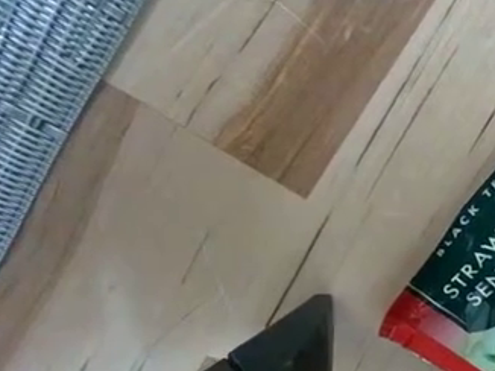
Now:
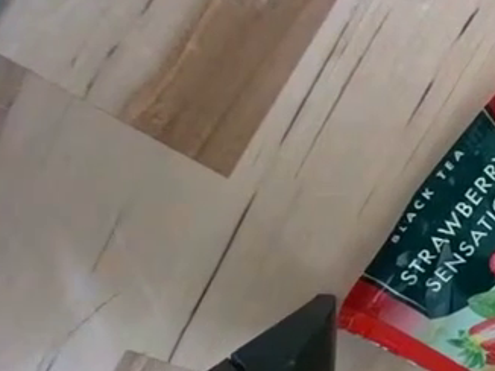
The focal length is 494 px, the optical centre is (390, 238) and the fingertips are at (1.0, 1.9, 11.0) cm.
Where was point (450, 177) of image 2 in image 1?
out of view
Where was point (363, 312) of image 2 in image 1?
[406, 322]
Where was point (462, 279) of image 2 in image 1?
out of view
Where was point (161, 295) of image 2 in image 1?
[239, 306]
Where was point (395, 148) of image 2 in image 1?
[459, 172]
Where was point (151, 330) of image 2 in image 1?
[228, 339]
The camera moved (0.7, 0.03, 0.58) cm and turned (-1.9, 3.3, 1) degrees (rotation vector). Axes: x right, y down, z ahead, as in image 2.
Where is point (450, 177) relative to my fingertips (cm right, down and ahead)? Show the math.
Same point in image 1: out of view, so can't triangulate
Estimated depth: about 10.0 cm
Right of the camera = (x - centre x) * depth / focal length = (450 - 390) * 10.0 / 494 = 1.2 cm
Down from the camera = (y - centre y) * depth / focal length = (177 - 238) * 10.0 / 494 = -1.2 cm
From the fingertips = (right, down, depth) - fingertips = (1.2, -1.2, 10.0) - (1.0, 1.9, 11.0) = (0.2, -3.1, -1.0) cm
Would closing now pinch that exact spot? no
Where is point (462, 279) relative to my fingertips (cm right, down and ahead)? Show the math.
Same point in image 1: out of view, so can't triangulate
Estimated depth: about 10.9 cm
Right of the camera = (x - centre x) * depth / focal length = (462 - 390) * 10.9 / 494 = 1.6 cm
Down from the camera = (y - centre y) * depth / focal length = (279 - 238) * 10.9 / 494 = 0.9 cm
From the fingertips = (right, down, depth) - fingertips = (1.6, 0.9, 10.9) - (1.0, 1.9, 11.0) = (0.6, -1.0, -0.1) cm
Would closing now pinch that exact spot? yes
